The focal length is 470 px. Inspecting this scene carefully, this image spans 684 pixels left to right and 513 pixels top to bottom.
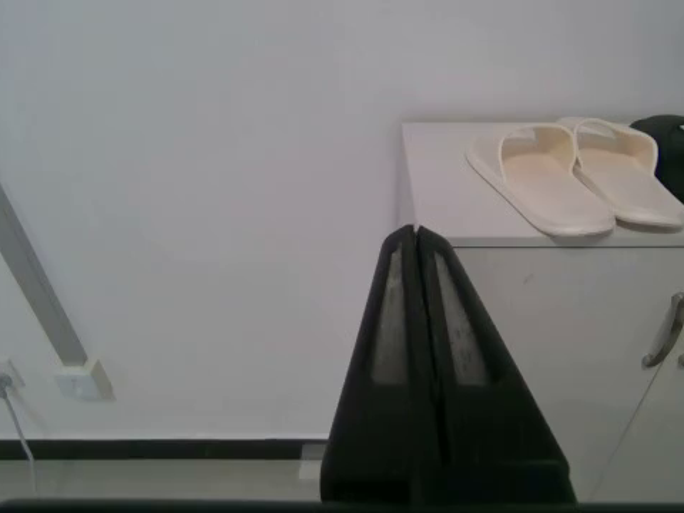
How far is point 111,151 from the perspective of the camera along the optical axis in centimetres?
50.0

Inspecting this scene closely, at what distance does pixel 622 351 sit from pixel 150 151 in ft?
1.580

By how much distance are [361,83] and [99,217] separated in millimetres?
331

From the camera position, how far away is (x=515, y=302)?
1.022 feet

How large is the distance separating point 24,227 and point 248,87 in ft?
1.039

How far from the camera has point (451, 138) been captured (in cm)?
42.7

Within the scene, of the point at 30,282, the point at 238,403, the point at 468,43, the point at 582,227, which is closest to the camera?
the point at 582,227

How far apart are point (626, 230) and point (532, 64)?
23.2 cm

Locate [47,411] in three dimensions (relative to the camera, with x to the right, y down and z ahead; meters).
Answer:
(-0.455, 0.240, 0.742)

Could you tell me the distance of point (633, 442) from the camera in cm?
41.4

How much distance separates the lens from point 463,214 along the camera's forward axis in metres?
0.304

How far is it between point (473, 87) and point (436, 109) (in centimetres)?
4.2

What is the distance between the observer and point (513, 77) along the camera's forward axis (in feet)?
1.475

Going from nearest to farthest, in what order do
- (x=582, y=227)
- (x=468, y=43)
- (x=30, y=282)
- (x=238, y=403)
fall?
(x=582, y=227) → (x=468, y=43) → (x=30, y=282) → (x=238, y=403)

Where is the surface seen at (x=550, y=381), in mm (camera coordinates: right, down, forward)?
(170, 101, 363)

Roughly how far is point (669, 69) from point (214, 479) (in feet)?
2.764

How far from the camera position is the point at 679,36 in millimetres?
426

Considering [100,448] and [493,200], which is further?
[100,448]

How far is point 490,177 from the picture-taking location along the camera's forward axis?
33.9 cm

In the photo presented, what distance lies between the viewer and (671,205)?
28.8 centimetres

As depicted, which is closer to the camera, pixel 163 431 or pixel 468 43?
pixel 468 43

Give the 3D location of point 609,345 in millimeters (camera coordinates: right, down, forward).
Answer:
(205, 68, 338)
